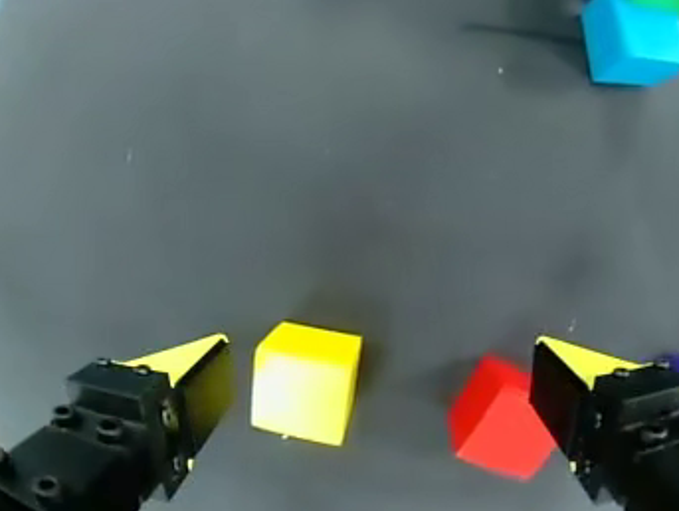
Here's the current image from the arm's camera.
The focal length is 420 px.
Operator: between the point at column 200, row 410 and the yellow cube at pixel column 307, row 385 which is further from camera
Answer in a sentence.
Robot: Between the point at column 200, row 410 and the yellow cube at pixel column 307, row 385, the greater distance from the camera belongs to the yellow cube at pixel column 307, row 385.
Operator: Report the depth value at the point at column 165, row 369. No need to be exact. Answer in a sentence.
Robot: The z-distance from the camera to the point at column 165, row 369 is 3 in.
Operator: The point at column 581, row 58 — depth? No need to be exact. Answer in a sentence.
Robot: The point at column 581, row 58 is at a depth of 5 in.
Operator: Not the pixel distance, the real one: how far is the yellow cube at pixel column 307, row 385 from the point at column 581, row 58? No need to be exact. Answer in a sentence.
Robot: A straight line from the yellow cube at pixel column 307, row 385 to the point at column 581, row 58 would be 6 in long.
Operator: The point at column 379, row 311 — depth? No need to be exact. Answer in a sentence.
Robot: The z-distance from the camera to the point at column 379, row 311 is 6 in.
